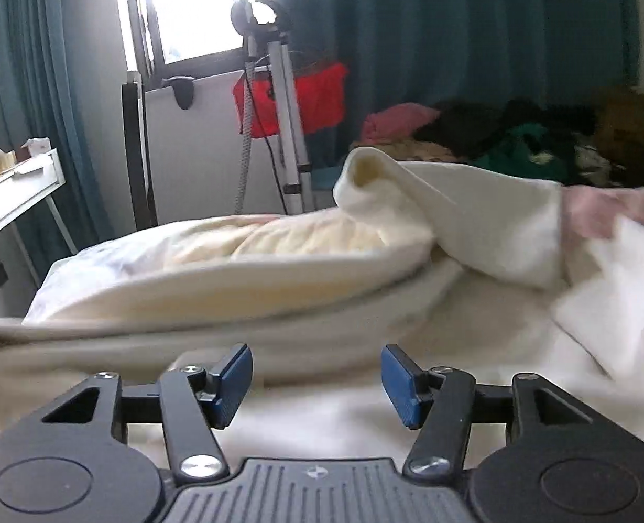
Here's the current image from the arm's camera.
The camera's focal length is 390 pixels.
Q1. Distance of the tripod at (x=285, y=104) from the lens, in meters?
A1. Around 0.967 m.

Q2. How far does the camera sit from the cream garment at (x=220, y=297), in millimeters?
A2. Estimated at 308 mm.

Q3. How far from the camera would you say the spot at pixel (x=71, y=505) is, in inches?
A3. Its depth is about 1.7 in.

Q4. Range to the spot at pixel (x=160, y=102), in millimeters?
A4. Close to 1447 mm.

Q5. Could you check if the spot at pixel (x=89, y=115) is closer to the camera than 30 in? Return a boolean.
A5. false

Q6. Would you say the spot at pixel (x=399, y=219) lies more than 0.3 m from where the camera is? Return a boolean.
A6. true

